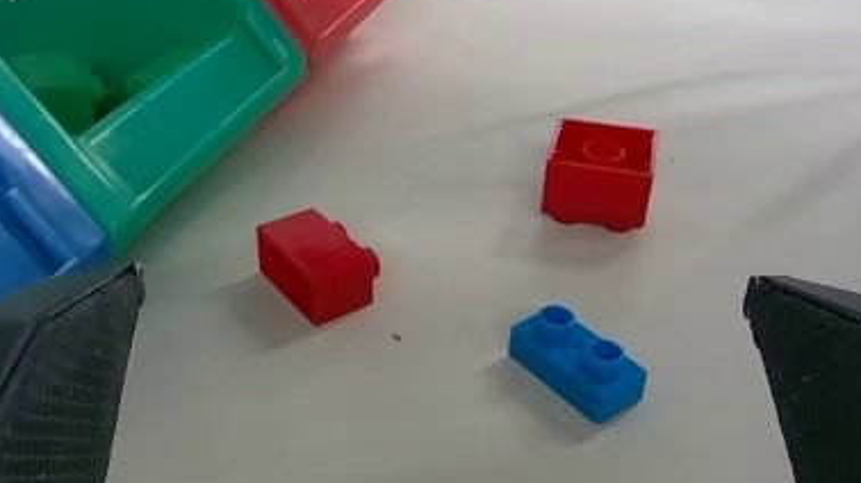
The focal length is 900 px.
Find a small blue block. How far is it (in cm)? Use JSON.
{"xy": [588, 370], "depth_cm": 20.1}
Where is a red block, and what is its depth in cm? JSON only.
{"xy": [315, 263], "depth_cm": 23.1}
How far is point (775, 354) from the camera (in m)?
0.10
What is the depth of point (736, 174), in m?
0.29
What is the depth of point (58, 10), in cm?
30.9
